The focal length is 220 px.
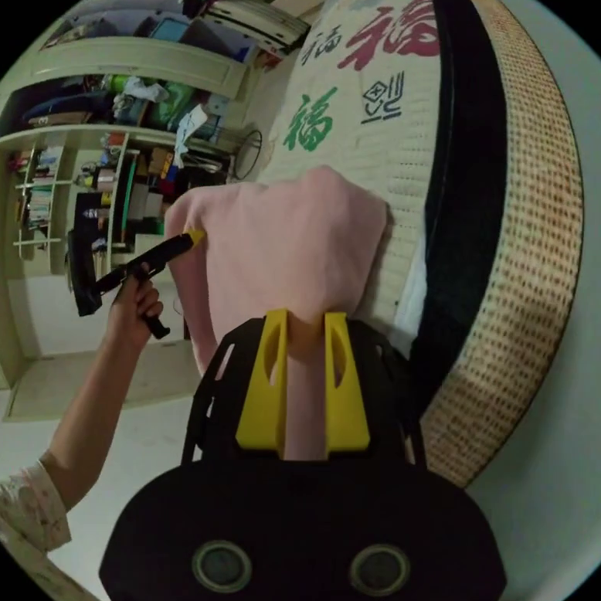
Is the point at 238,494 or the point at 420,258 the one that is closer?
the point at 238,494

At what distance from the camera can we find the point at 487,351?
64mm

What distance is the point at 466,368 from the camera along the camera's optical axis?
0.228ft

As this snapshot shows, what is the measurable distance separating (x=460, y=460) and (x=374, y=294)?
91mm

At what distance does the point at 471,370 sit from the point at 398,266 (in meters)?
0.06

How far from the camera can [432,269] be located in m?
0.09

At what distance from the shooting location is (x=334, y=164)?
0.438ft

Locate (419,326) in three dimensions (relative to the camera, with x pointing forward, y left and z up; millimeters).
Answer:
(88, -54, -11)

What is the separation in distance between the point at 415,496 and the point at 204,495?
53mm

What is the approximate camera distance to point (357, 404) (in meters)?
0.07

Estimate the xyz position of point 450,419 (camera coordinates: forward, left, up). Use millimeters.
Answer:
(71, -65, -50)

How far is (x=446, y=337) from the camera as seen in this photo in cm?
7.8

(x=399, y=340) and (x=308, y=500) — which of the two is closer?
(x=308, y=500)

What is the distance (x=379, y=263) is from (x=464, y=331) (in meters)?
0.05

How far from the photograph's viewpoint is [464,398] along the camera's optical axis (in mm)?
68

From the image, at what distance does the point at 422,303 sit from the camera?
8.8 centimetres

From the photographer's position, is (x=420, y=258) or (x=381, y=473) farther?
(x=420, y=258)

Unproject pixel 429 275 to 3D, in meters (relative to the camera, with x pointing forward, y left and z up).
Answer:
(0.086, -0.057, 0.012)

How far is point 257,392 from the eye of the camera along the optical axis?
71mm

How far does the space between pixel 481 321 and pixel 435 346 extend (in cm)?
2.3

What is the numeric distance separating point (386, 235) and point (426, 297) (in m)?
0.04
